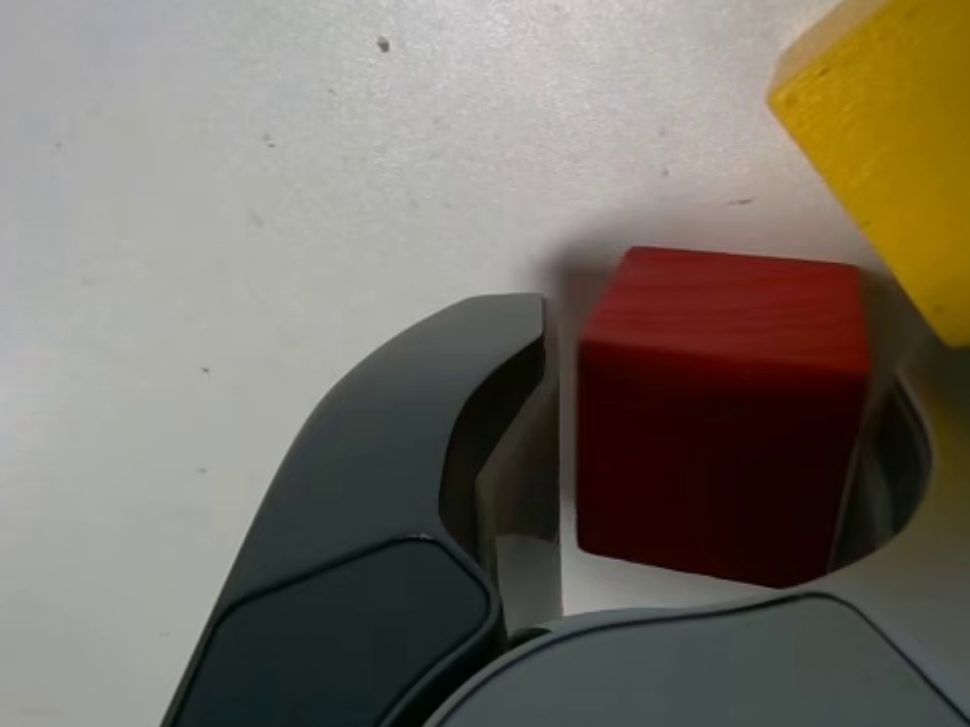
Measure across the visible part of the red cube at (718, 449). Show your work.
Real size ≈ 5.3 cm
Opposite edges: (696, 572), (753, 258)
Apparent size = √((753 - 696)² + (572 - 258)²) = 319 px
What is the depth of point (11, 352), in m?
0.21
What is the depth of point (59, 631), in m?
0.28
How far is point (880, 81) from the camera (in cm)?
8.2
